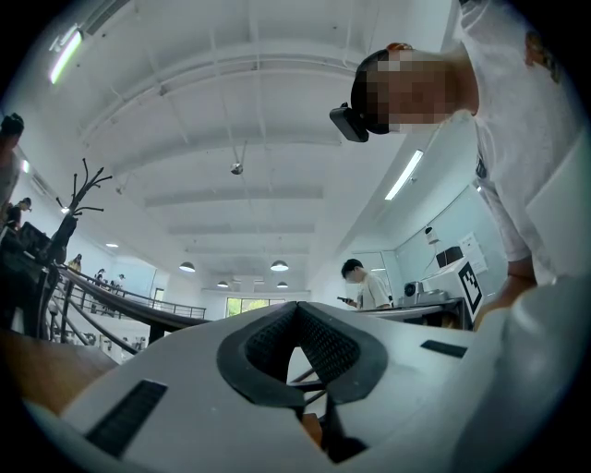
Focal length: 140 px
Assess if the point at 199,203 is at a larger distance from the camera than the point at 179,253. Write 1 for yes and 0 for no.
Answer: 0
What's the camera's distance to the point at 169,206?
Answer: 12.3 ft.
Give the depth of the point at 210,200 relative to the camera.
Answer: 12.4 ft.
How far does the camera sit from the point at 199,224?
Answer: 15.6 ft.
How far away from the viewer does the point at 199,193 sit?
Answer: 11.8 ft.
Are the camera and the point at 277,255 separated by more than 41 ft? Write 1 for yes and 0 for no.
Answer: 0
